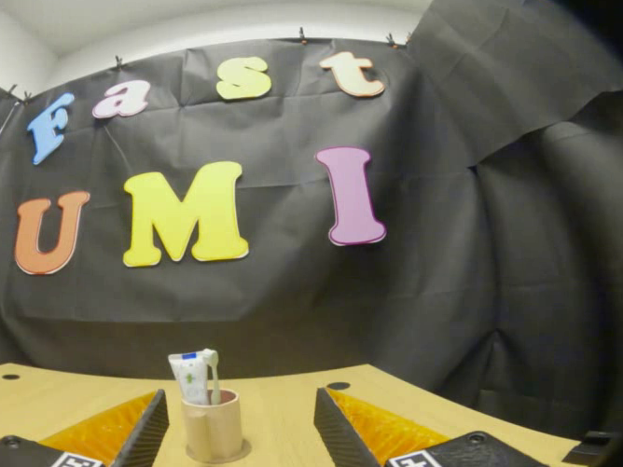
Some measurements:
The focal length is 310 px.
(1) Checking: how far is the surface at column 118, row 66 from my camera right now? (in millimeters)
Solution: 975 millimeters.
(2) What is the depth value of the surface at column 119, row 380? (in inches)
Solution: 22.8 inches.
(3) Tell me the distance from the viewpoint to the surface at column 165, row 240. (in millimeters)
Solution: 747 millimeters.
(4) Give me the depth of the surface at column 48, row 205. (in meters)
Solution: 0.725 meters.
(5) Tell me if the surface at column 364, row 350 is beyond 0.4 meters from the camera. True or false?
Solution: True.
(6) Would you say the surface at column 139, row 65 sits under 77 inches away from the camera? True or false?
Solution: True.
